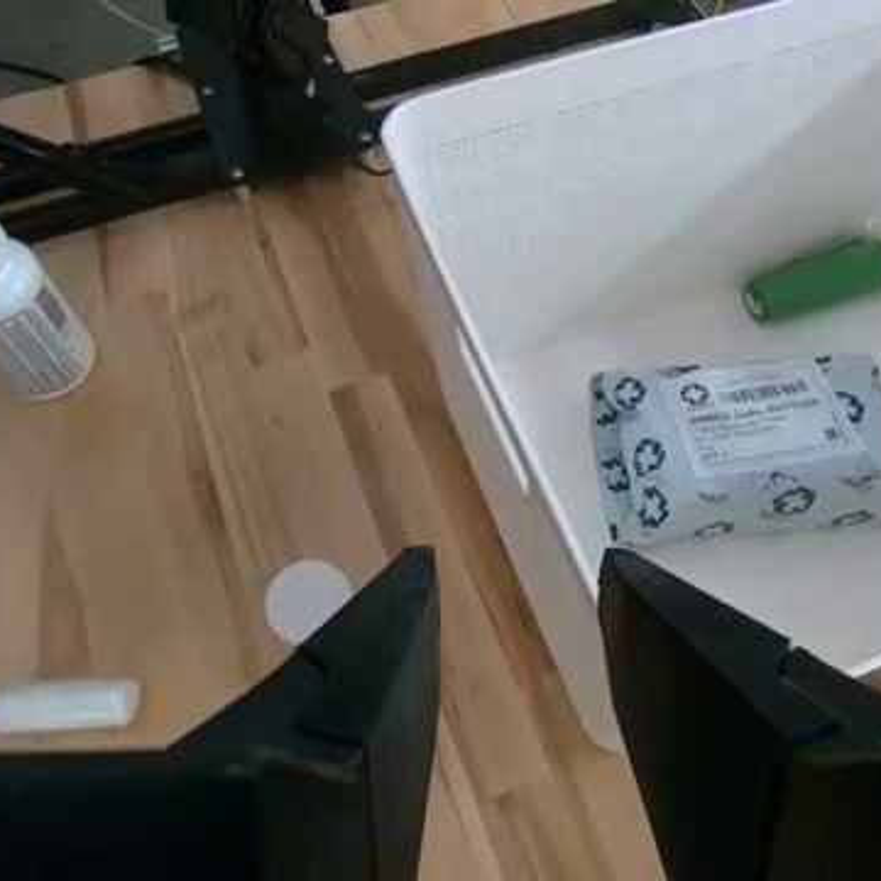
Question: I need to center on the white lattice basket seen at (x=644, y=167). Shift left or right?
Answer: right

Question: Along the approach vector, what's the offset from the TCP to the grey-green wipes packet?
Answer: 33.6 cm

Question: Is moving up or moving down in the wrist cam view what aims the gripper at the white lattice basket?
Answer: up

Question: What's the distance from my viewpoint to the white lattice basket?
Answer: 44.5 cm

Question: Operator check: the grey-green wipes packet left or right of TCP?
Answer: right

